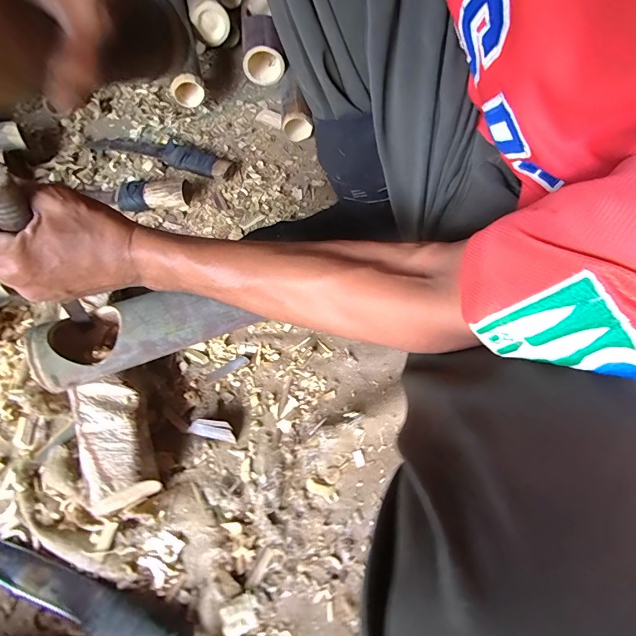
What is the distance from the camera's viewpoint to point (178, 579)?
387mm

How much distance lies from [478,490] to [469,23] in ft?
0.73

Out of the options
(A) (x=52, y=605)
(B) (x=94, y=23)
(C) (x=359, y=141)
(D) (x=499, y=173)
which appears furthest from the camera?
(A) (x=52, y=605)

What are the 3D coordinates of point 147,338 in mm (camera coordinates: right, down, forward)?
(-190, 23, 408)

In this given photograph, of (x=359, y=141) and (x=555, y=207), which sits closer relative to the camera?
(x=555, y=207)

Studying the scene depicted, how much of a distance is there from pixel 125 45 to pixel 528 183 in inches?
11.66

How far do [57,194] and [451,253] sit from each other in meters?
0.29

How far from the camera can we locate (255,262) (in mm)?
271

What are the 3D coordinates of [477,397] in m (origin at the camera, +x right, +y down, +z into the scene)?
(0.076, 0.038, 0.174)

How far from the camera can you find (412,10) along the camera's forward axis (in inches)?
9.16

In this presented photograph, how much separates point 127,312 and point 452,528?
0.39 meters

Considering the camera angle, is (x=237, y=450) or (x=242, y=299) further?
(x=237, y=450)

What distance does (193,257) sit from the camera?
0.28 meters

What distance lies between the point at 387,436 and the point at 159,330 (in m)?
0.30

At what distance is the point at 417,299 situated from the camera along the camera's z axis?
224mm

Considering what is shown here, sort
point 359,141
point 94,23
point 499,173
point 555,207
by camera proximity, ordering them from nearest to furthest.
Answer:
point 555,207
point 94,23
point 499,173
point 359,141

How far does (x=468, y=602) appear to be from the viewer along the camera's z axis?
0.11 m

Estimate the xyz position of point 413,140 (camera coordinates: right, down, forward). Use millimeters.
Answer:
(79, -145, 301)

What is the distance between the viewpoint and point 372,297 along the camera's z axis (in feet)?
0.77

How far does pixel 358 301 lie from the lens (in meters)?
0.24

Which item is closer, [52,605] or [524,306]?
[524,306]

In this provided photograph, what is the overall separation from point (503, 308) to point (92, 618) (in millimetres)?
468

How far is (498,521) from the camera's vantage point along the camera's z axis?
0.12m
